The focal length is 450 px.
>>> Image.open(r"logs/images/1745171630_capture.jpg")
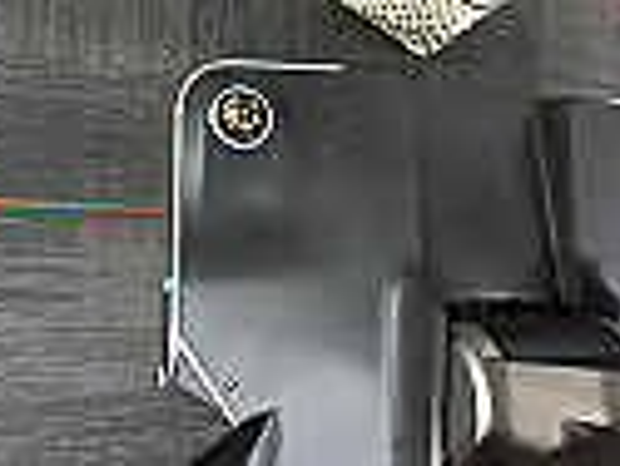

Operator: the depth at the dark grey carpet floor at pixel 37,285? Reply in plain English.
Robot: The camera is 61.5 cm from the dark grey carpet floor at pixel 37,285.
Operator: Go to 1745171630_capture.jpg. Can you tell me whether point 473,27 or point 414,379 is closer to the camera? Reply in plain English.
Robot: The nearer one is point 414,379.
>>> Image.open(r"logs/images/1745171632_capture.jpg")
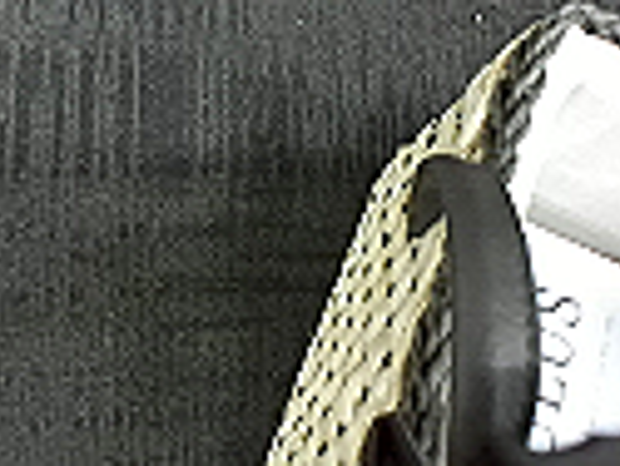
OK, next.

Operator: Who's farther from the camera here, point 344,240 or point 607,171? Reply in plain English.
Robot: Point 344,240, it's more distant.
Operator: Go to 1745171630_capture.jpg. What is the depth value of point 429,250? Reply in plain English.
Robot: Roughly 46.3 cm.
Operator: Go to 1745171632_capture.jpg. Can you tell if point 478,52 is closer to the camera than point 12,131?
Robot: No.
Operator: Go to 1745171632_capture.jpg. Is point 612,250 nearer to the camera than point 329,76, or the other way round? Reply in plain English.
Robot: Point 612,250 is nearer the lens.
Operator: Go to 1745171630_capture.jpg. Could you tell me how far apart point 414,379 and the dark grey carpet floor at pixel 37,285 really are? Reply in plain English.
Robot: About 51.4 cm apart.
